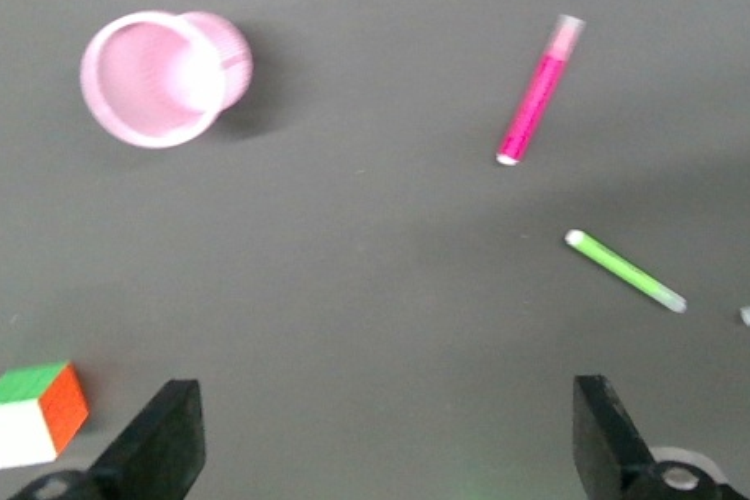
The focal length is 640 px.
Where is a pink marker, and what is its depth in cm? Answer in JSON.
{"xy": [554, 58], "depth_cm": 52.8}
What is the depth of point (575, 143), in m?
0.55
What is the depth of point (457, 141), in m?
0.55
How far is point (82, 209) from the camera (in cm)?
54.8
